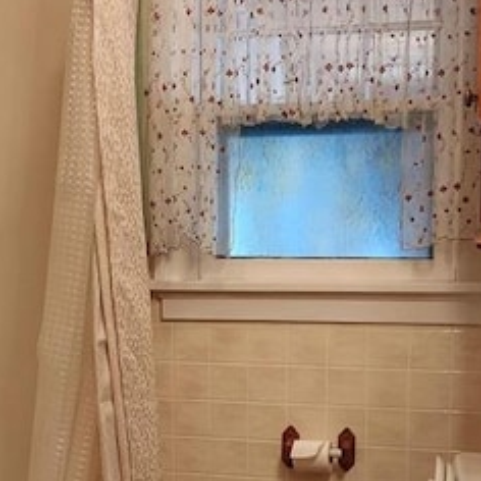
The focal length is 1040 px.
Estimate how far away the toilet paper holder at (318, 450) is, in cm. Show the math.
Opposite edges: (280, 449), (356, 451)
Actual size ≈ 22.1 cm
Apparent size = √((356 − 280)² + (451 − 449)²) = 76 px
Depth = focal length × actual size ÷ apparent size = 1040 × 22.1 ÷ 76 = 302.4 cm
